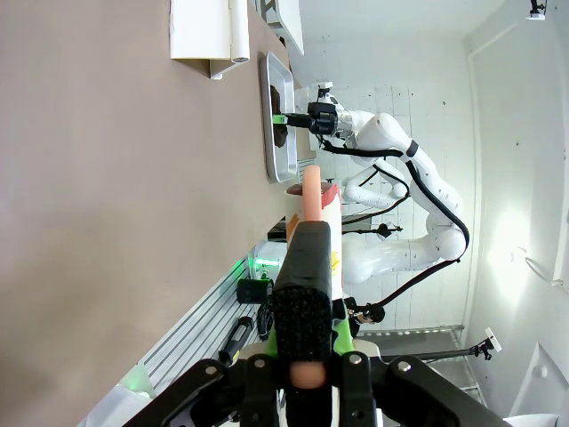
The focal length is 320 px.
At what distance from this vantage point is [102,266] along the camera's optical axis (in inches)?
10.32

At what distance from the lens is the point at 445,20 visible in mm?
2706

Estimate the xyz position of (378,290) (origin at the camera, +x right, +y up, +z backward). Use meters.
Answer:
(1.267, -0.973, -4.167)

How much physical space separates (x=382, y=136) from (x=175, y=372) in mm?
758

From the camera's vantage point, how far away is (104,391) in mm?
238

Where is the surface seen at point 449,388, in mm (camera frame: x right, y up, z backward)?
(51, -53, -82)

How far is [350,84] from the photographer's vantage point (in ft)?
12.313

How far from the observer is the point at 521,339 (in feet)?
7.740

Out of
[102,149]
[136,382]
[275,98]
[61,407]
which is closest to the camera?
[61,407]

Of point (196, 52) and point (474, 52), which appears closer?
point (196, 52)

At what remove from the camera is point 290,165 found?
1078mm

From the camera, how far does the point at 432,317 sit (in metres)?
4.235

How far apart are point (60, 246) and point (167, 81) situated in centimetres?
25.2

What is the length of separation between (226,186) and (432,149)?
3.745m

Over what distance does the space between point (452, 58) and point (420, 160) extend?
3.453 m

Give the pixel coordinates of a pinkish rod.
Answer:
(311, 189)

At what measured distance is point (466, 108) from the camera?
338.0 centimetres

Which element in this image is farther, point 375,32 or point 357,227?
point 375,32
